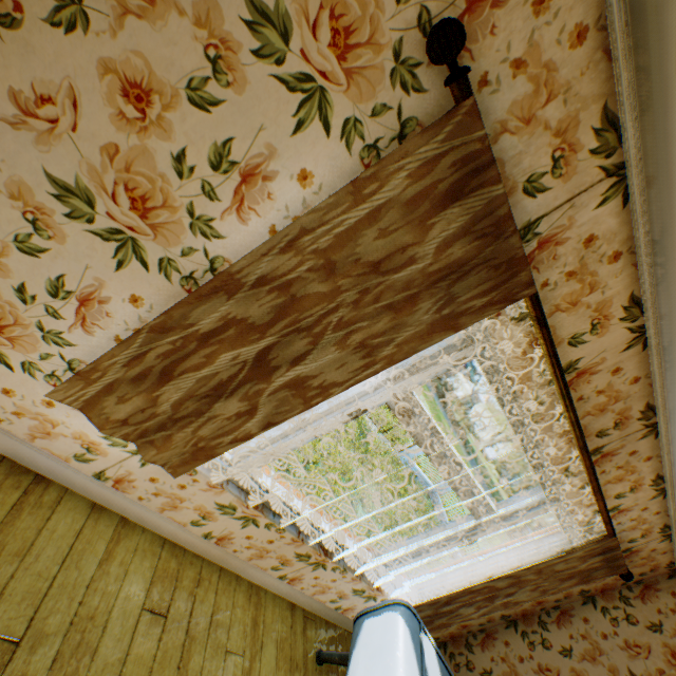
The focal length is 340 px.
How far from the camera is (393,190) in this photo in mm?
1082

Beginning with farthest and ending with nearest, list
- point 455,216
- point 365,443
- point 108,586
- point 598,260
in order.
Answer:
point 365,443 → point 108,586 → point 598,260 → point 455,216

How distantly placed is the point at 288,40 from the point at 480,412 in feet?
226

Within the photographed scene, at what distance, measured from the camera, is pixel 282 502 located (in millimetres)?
2271

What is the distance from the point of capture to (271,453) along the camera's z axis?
1955mm

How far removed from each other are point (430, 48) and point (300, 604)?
12.2 feet

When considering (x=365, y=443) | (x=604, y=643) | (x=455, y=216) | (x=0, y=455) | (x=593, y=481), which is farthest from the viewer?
(x=365, y=443)

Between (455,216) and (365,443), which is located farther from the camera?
(365,443)

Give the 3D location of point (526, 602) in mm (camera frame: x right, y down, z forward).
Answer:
(1871, 2625, 3354)

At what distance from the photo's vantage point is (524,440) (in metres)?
2.13

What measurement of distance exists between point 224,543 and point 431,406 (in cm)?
6851

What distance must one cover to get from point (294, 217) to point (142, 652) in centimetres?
233

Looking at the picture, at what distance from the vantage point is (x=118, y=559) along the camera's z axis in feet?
6.25

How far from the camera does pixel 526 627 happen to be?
3490mm

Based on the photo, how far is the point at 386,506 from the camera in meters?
16.5

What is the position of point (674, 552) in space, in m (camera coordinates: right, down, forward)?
(2.95, 1.89, 2.97)

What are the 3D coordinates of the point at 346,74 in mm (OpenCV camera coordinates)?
(27, -781, 1002)

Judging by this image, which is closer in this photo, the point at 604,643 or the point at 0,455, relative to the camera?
the point at 0,455

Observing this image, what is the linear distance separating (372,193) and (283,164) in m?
0.31

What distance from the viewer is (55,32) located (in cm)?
90

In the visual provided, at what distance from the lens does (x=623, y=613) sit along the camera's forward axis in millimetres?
3205

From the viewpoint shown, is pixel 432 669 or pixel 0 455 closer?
pixel 0 455

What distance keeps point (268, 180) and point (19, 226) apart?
86 centimetres
